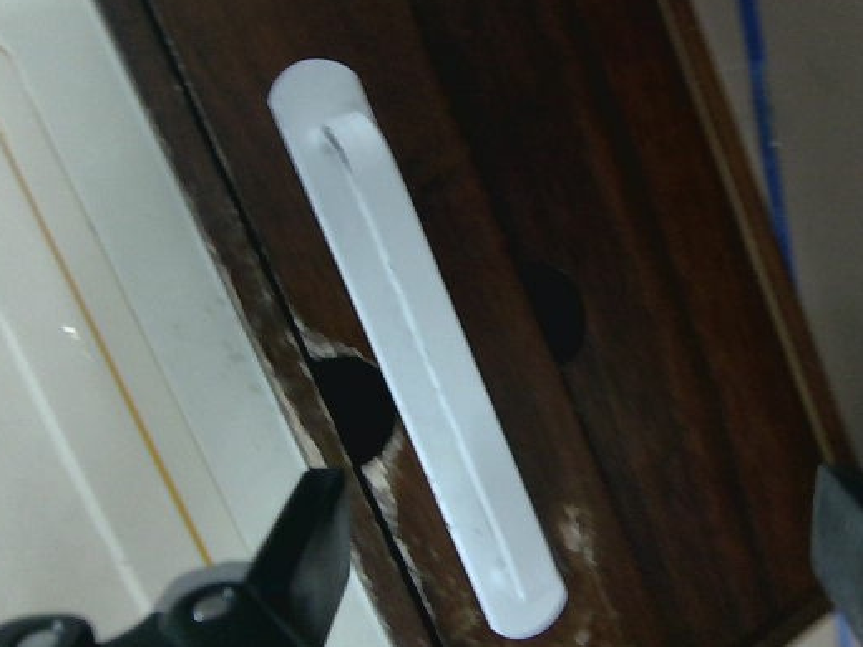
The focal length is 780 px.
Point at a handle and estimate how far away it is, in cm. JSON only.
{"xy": [341, 156], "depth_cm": 22.9}
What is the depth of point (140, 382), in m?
0.236
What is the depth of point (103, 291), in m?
0.232
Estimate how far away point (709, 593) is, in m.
0.316
